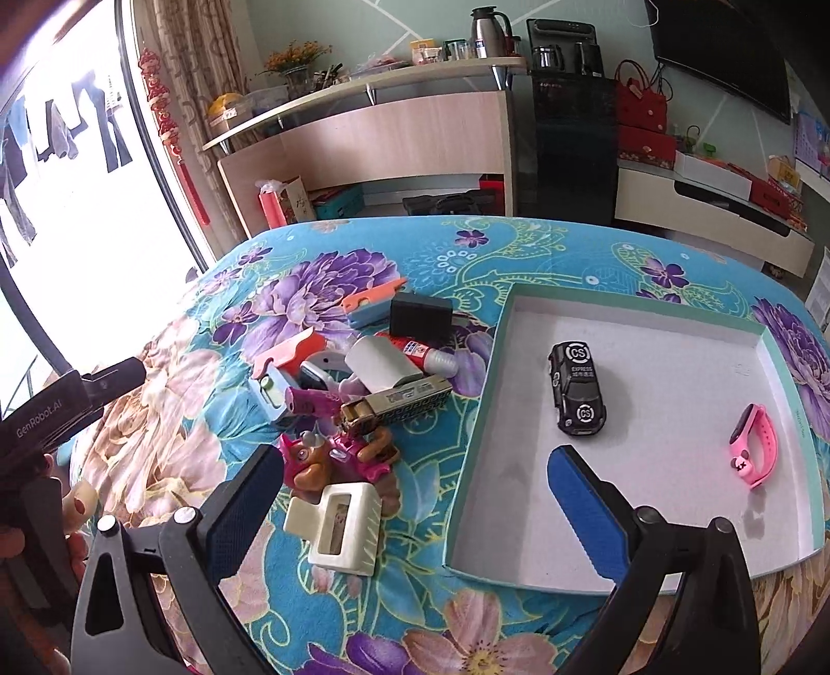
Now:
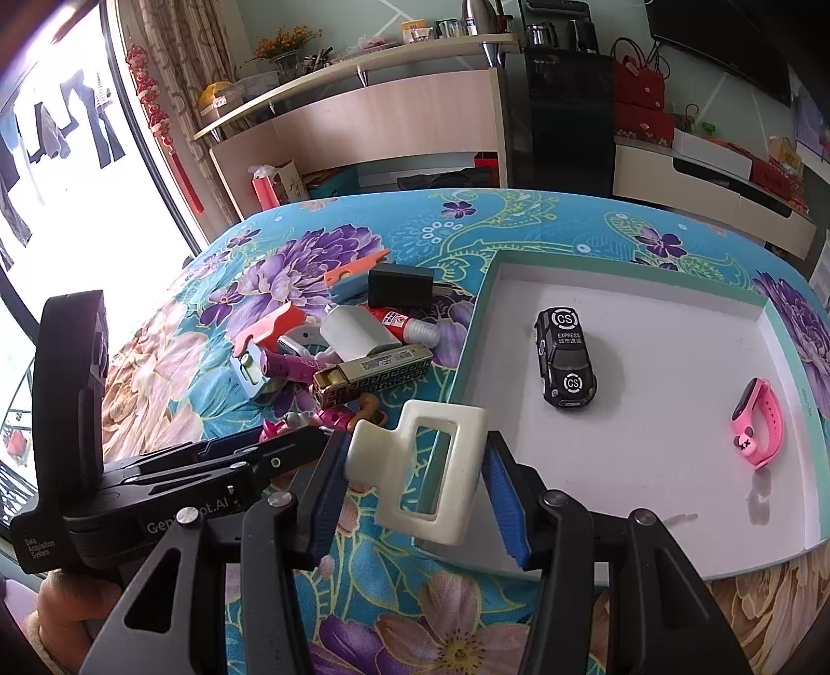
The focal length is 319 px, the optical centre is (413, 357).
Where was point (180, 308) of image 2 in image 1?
[191, 324]
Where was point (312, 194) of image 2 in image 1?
[318, 212]
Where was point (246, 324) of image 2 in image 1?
[262, 345]
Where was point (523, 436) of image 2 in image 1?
[538, 462]
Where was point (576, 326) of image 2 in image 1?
[588, 360]
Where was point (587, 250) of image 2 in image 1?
[595, 281]
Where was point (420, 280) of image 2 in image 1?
[441, 311]
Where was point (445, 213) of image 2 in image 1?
[459, 242]
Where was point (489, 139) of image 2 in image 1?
[494, 161]
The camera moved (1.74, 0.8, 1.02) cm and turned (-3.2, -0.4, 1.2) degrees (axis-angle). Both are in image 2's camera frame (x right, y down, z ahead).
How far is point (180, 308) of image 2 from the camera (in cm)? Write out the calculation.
In image 1: (191, 324)
Lens distortion: too large to triangulate
Estimated depth ≈ 35.7 cm
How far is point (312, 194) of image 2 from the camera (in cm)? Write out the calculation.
In image 1: (318, 212)
Lens distortion: too large to triangulate
Estimated depth ≈ 142.0 cm
